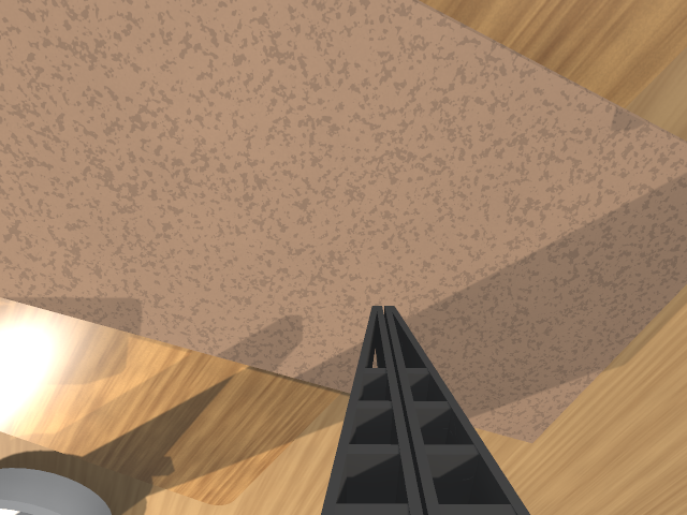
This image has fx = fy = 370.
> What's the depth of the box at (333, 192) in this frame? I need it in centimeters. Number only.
11.8
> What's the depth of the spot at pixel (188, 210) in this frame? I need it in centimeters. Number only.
12.0
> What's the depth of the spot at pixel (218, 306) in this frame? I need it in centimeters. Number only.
13.7
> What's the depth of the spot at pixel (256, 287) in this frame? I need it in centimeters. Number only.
13.4
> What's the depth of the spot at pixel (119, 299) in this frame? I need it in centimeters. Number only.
13.5
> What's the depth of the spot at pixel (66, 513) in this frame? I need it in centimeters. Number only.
21.2
